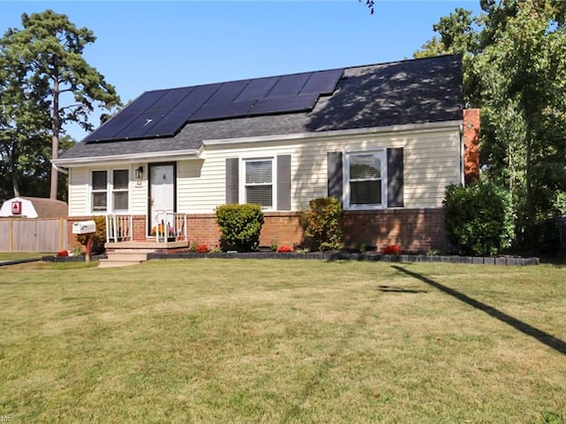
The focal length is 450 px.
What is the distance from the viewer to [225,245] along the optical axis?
12830mm

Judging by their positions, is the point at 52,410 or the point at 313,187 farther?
the point at 313,187

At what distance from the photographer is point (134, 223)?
13803 mm

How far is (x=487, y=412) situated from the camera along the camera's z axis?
99.6 inches

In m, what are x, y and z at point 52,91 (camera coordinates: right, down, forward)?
(-17.78, -9.34, 35.42)

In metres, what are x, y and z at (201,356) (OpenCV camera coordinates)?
(-0.64, 1.15, 3.61)

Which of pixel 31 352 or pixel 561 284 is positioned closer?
pixel 31 352

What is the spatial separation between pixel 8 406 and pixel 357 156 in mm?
9957

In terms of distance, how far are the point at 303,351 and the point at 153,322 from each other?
184 centimetres

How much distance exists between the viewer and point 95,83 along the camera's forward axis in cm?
3601

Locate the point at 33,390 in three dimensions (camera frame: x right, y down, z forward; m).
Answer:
(-1.69, 1.21, 3.12)

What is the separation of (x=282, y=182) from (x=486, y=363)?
30.8ft

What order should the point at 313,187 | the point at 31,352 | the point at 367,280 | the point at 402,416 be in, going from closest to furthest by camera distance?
the point at 402,416 → the point at 31,352 → the point at 367,280 → the point at 313,187

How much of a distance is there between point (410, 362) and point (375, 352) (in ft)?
1.06

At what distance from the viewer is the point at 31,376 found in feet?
11.0

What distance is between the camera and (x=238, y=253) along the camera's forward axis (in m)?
11.4

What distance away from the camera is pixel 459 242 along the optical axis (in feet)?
31.5

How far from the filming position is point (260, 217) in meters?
11.9

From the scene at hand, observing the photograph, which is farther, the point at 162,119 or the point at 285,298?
the point at 162,119

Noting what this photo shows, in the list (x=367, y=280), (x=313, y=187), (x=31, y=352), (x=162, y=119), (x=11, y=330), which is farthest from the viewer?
(x=162, y=119)

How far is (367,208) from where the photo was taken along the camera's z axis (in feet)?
37.8

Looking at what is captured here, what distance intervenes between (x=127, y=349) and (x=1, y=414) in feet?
3.72

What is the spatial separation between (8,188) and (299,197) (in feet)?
116
